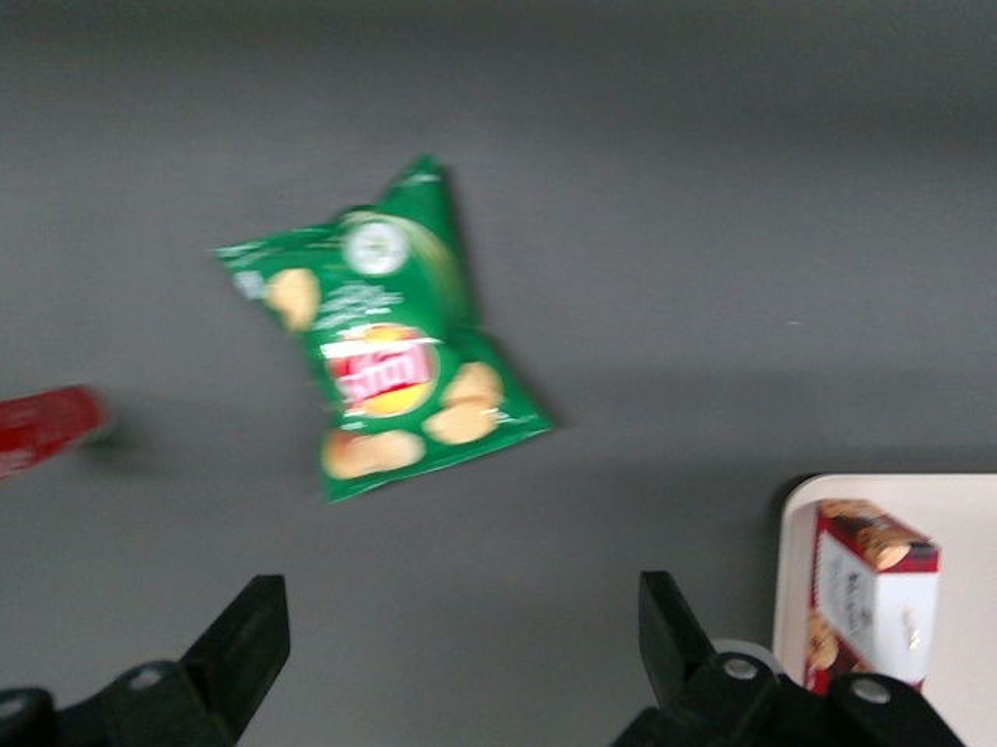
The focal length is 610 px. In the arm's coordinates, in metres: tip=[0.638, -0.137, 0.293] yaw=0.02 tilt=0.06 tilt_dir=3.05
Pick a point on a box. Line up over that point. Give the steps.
Box: pixel (873, 598)
Going straight down, the gripper lands at: (504, 394)
Error right in the picture ≈ 0.225 m
Error up in the picture ≈ -0.112 m
Picture right, in the arm's axes = (cos(yaw), sin(yaw)) = (cos(0.02), sin(0.02)) = (1.000, 0.020)
Picture up, in the arm's axes = (-sin(yaw), cos(yaw)) = (-0.020, 1.000)
Move = error right × picture right + error up × picture up = 0.225 × (1.000, 0.020) + (-0.112) × (-0.020, 1.000) = (0.227, -0.107) m
New position = tip + move = (0.638, -0.137) + (0.227, -0.107) = (0.865, -0.244) m
Distance to move = √(0.227² + (-0.107)²) = 0.251 m
Already lined up (within 0.02 m)? 0.251 ≥ 0.02, so no
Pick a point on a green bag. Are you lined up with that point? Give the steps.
Green bag: pixel (382, 333)
Going straight down, the gripper lands at: (504, 394)
Error right in the picture ≈ -0.081 m
Error up in the picture ≈ 0.045 m
Picture right, in the arm's axes = (cos(yaw), sin(yaw)) = (cos(0.02), sin(0.02)) = (1.000, 0.020)
Picture up, in the arm's axes = (-sin(yaw), cos(yaw)) = (-0.020, 1.000)
Move = error right × picture right + error up × picture up = -0.081 × (1.000, 0.020) + 0.045 × (-0.020, 1.000) = (-0.082, 0.043) m
New position = tip + move = (0.638, -0.137) + (-0.082, 0.043) = (0.556, -0.094) m
Distance to move = √((-0.082)² + 0.043²) = 0.093 m
Lined up (within 0.02 m)? 0.093 ≥ 0.02, so no
